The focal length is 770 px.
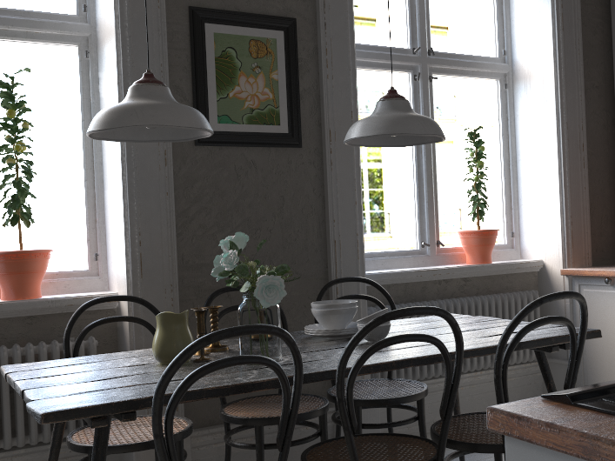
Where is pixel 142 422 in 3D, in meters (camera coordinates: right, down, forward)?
(-0.62, 0.73, 3.00)

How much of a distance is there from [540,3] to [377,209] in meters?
4.18

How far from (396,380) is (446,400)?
127 centimetres

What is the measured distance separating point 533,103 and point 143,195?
2.50 m

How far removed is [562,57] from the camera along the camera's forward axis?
4432 mm

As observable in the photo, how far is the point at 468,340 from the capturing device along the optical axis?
2654mm

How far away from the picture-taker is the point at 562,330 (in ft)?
9.04

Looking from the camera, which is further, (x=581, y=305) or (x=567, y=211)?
(x=567, y=211)

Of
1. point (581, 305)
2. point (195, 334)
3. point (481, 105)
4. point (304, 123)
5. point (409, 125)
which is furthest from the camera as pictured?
point (481, 105)

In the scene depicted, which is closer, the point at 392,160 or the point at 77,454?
the point at 77,454

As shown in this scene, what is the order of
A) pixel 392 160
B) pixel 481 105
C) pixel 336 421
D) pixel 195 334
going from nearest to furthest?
pixel 336 421 → pixel 195 334 → pixel 392 160 → pixel 481 105

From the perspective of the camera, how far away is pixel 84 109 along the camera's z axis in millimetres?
3670

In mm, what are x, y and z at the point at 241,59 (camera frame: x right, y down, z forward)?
(-300, -784, 3579)

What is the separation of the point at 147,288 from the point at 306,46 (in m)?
1.37

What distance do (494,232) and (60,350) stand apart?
2425mm

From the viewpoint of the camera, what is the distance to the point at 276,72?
12.0 feet

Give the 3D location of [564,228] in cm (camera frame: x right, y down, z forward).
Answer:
(151, -1, 443)

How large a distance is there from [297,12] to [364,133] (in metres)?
1.26

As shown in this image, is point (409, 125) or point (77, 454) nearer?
point (409, 125)

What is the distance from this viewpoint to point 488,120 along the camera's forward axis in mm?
9203

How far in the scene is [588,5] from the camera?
4.57 m

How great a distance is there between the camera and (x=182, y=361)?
1804mm

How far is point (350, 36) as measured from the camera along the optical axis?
12.5ft
